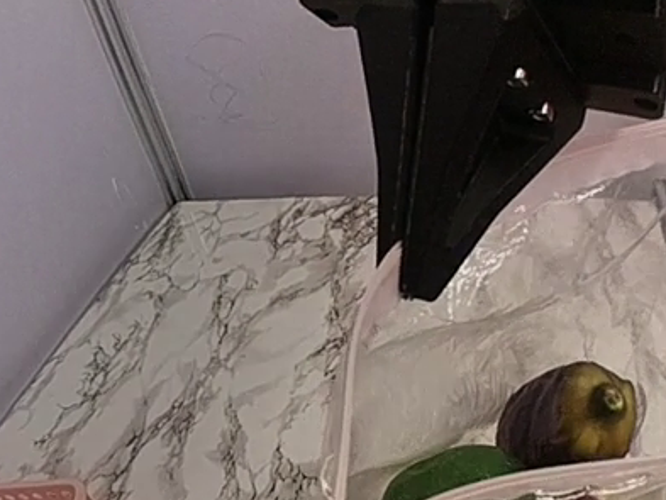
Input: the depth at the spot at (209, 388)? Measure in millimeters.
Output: 548
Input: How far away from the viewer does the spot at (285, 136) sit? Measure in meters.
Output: 0.815
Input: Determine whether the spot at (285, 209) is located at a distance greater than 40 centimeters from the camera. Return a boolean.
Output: True
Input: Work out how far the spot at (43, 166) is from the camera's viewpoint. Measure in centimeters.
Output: 66.9
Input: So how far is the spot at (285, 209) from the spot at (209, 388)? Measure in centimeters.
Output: 32.5
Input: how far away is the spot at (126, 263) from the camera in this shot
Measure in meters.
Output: 0.780
